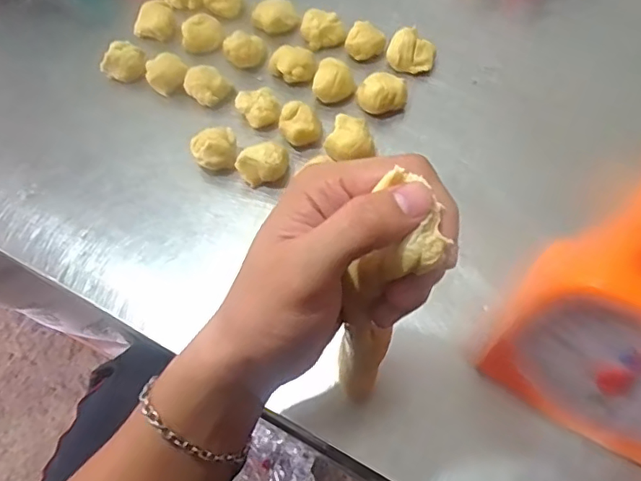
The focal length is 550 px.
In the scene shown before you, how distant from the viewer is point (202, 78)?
0.503 metres

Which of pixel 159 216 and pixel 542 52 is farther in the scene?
pixel 542 52

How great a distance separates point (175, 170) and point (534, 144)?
1.035 ft

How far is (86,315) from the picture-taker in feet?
3.460

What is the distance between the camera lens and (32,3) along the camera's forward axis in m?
0.618

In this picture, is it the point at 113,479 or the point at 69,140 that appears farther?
the point at 69,140

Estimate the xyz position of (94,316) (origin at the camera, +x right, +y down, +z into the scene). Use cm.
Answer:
(-43.6, 14.7, 105.9)

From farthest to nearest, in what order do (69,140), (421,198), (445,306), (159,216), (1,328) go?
(1,328) → (69,140) → (159,216) → (445,306) → (421,198)

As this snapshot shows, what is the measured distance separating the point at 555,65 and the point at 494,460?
0.381m

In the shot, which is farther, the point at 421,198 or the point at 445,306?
the point at 445,306

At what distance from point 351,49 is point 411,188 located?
34.3 centimetres

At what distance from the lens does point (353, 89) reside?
0.501 m

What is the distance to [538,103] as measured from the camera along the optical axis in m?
0.506

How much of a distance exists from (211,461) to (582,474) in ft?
0.709

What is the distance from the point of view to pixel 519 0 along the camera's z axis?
2.009 ft

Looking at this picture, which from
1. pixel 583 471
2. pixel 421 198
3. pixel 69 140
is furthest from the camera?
pixel 69 140

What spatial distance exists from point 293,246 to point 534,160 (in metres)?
0.327

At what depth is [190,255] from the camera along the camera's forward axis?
0.438 metres

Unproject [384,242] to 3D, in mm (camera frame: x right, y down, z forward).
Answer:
(25, 1, 218)

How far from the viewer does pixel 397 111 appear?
19.54 inches

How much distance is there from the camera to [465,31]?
0.557 m

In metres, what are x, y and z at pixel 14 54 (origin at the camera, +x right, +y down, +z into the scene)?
(-0.320, -0.195, 0.574)

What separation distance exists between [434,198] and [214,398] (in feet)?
0.460
